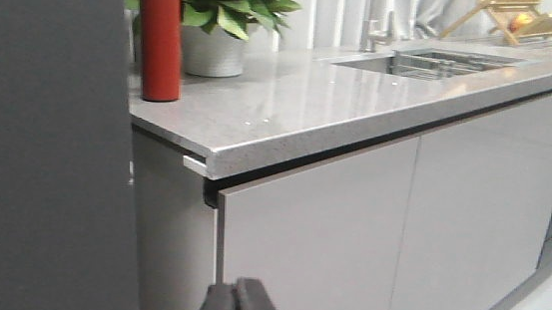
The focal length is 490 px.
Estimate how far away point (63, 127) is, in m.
0.474
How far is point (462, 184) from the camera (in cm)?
119.8
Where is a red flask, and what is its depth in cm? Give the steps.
Position in the image: (160, 25)
Endpoints: (141, 27), (180, 27)
Apparent size = 180 - 141 = 39 px
Physical size: about 6.7 cm
Depth = focal length * physical size / apparent size = 490 * 6.7 / 39 = 84.2 cm
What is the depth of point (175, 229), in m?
0.804
